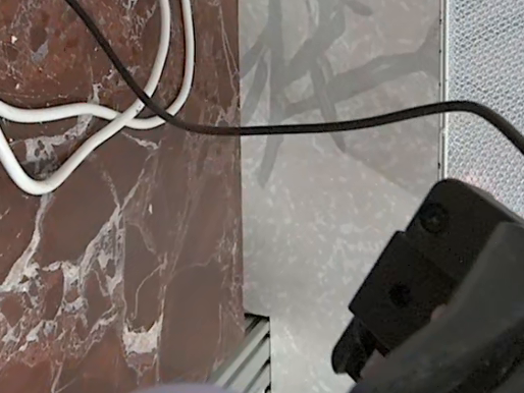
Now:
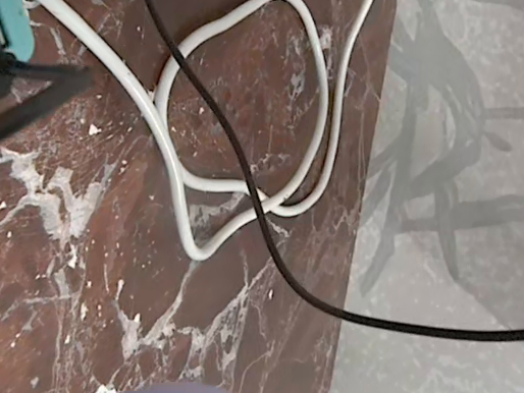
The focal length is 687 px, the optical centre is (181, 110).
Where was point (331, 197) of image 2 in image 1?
[201, 99]
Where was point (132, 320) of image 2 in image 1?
out of view
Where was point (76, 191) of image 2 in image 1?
out of view
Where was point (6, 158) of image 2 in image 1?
out of view
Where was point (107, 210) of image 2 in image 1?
out of view
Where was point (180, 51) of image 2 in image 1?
out of view
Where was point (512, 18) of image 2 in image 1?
out of view
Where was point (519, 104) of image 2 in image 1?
out of view
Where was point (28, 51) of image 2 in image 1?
out of view
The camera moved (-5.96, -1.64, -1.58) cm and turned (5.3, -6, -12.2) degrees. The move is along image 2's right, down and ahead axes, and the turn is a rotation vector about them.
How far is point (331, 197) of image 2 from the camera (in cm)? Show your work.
In image 1: (201, 99)
Lens distortion: small, but non-square pixels can throw off triangulation
Estimated depth ≈ 63.3 cm
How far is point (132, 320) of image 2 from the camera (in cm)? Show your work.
In image 1: out of view, so can't triangulate
Estimated depth ≈ 38.6 cm
